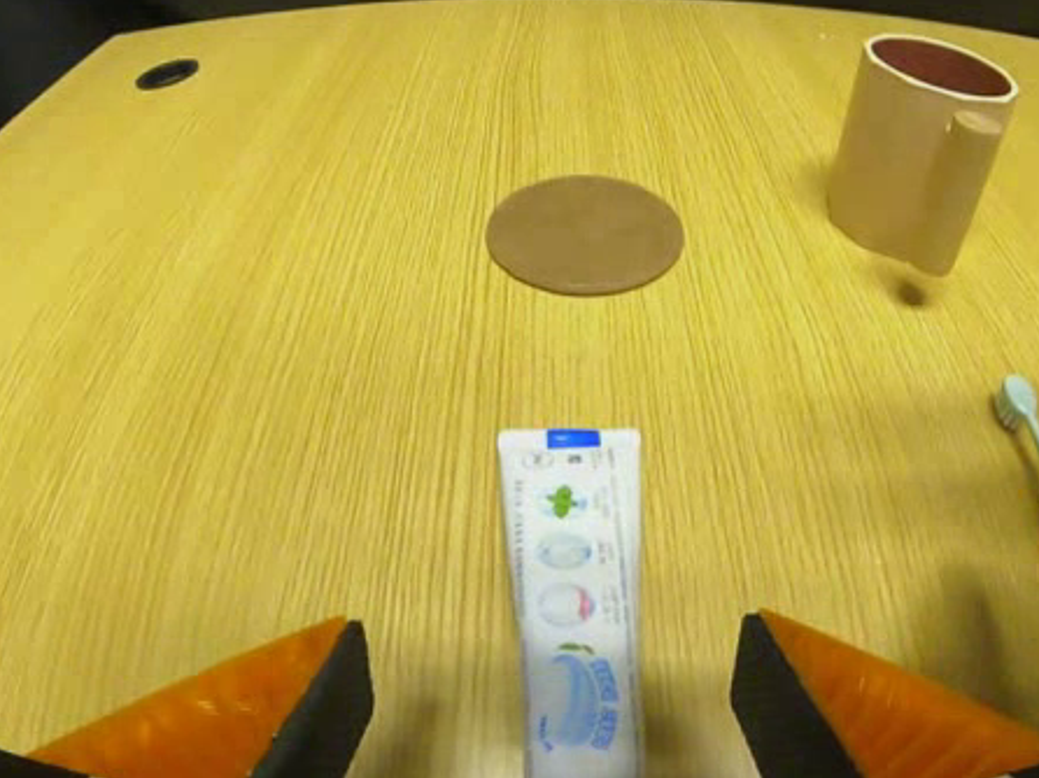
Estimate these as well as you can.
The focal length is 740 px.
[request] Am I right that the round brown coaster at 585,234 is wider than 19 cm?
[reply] no
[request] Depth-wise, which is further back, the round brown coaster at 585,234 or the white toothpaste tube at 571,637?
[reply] round brown coaster
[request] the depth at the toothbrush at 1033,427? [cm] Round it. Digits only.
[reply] 22
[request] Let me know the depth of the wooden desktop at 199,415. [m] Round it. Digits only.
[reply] 0.24
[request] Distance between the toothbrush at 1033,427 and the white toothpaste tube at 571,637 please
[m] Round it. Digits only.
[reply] 0.18
